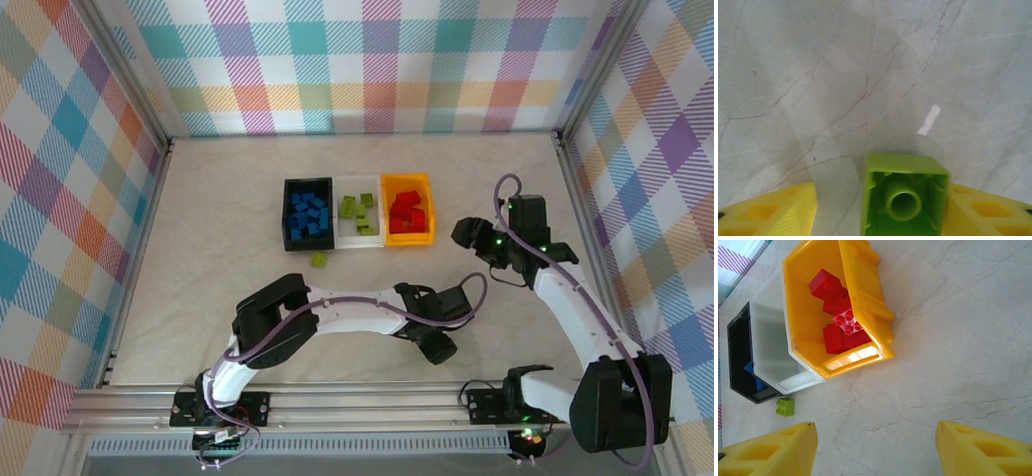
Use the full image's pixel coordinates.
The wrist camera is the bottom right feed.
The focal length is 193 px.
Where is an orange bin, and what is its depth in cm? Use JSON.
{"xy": [864, 299], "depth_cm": 20.2}
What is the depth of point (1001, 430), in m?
0.178
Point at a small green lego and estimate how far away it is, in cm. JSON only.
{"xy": [785, 406], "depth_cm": 37.4}
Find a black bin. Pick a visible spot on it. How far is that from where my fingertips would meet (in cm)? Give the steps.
Where the fingertips would meet: at (875, 431), depth: about 9.3 cm
Black bin: at (737, 363), depth: about 40.8 cm
Forward = object depth - fingertip depth = 40.8 - 9.3 = 31.5 cm
Right of the fingertips: about -28.9 cm
Down from the fingertips: about -2.5 cm
Straight-line distance = sqrt(forward^2 + right^2 + down^2) = sqrt(31.5^2 + (-28.9)^2 + (-2.5)^2) = 42.8 cm
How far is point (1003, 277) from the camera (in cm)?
18.3
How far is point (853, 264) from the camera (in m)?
0.207
